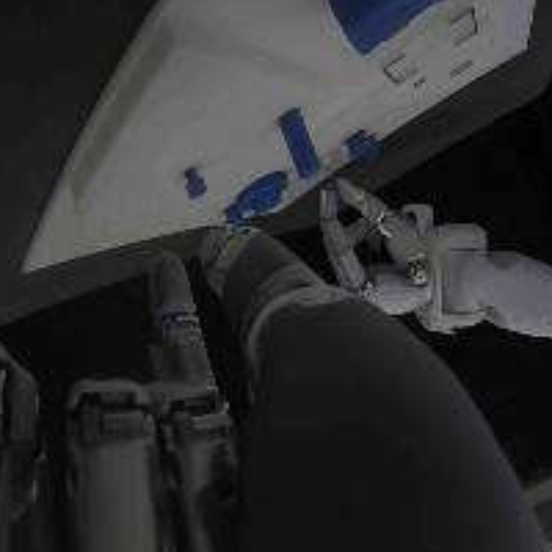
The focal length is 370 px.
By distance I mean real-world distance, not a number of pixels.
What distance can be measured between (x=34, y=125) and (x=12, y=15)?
2.30 inches

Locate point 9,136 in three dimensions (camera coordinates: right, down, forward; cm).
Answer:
(-11.9, -5.5, 14.1)

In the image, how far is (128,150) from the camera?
0.18 m

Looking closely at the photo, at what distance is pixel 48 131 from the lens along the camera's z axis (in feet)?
0.51

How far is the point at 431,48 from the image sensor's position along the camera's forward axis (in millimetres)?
201

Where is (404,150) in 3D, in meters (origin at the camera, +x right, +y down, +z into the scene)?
(0.206, -0.166, 0.578)

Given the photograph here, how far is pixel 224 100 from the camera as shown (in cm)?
18.7

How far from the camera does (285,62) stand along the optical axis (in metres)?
0.19

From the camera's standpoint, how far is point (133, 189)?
0.23m

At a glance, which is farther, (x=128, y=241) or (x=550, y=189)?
(x=550, y=189)

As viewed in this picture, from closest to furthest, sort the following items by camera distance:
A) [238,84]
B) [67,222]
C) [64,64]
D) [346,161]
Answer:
1. [64,64]
2. [238,84]
3. [67,222]
4. [346,161]

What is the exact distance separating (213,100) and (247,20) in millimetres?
42

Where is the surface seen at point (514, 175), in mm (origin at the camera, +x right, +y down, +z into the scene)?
(731, -268, 1015)

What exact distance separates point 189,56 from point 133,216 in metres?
0.16

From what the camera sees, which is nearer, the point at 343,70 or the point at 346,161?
the point at 343,70

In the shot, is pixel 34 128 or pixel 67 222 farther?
pixel 67 222

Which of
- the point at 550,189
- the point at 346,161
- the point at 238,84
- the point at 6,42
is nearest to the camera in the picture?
the point at 6,42

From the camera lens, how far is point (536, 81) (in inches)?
18.98

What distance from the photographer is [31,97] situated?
131 millimetres

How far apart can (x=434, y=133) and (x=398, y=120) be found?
21.4cm

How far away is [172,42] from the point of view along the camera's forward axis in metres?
0.13

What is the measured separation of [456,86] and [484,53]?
0.06m

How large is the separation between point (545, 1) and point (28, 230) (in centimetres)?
42.3
